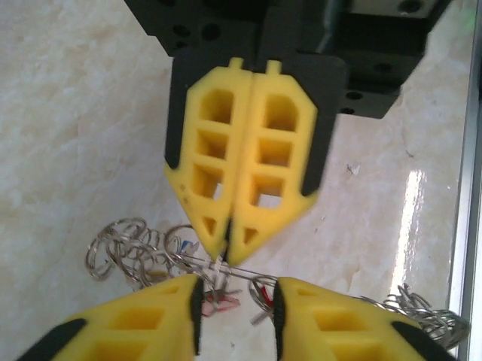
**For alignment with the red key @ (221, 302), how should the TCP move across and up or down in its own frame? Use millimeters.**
Left by 16 mm; down by 162 mm.

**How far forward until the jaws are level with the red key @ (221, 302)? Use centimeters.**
About 14.1 cm.

